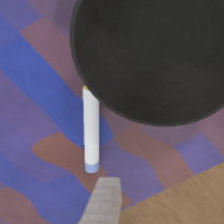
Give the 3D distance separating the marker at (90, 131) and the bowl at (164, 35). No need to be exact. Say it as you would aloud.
Twelve centimetres.

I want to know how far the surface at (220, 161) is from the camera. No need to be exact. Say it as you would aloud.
Thirty-two centimetres.

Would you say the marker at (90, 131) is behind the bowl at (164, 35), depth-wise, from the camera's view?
Yep.

